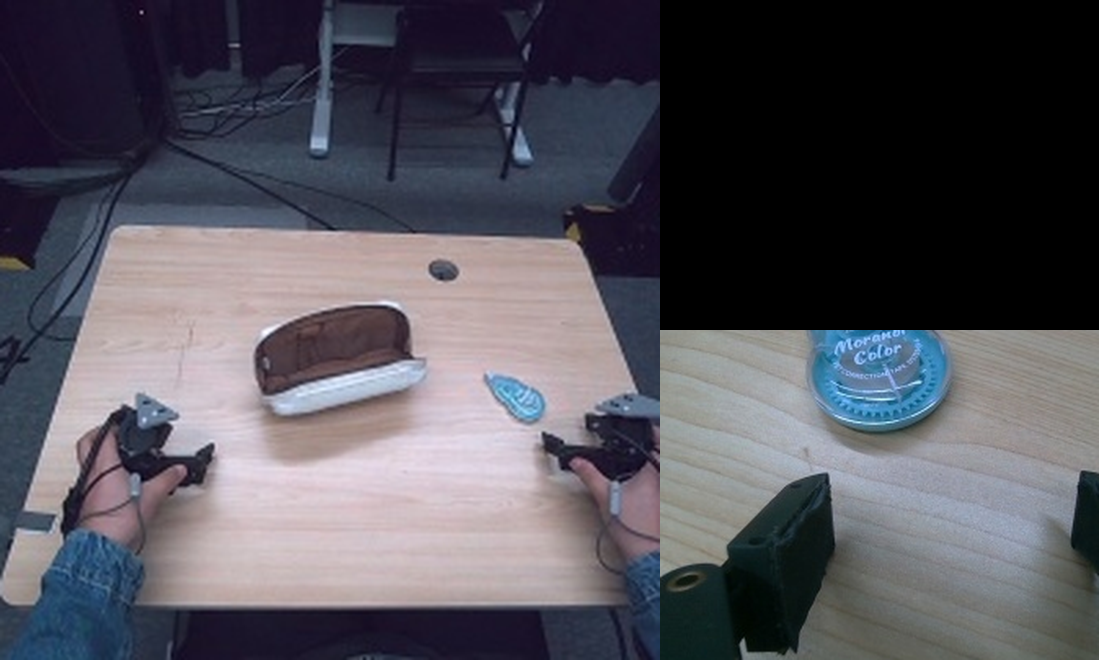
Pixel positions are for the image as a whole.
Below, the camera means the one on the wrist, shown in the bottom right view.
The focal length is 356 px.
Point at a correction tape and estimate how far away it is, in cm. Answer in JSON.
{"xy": [877, 358], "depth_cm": 12.2}
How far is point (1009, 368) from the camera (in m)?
0.14
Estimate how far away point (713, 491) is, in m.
0.11
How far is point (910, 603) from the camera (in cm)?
9.7
